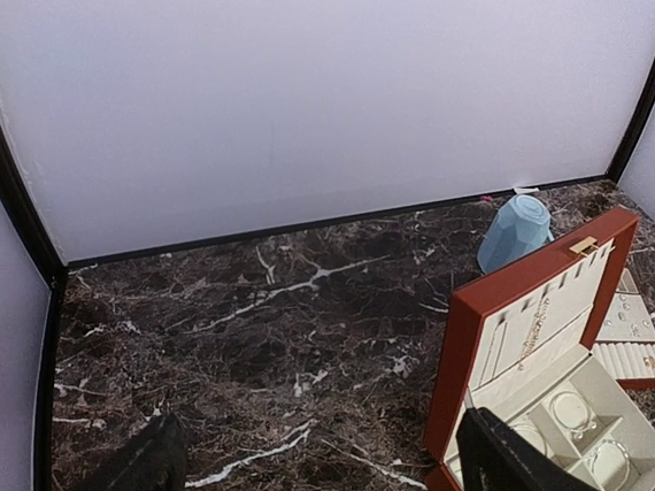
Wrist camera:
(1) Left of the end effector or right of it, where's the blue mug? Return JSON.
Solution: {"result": "right"}
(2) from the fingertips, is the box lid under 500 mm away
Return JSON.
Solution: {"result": true}
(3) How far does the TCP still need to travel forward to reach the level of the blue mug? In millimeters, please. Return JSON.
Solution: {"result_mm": 351}
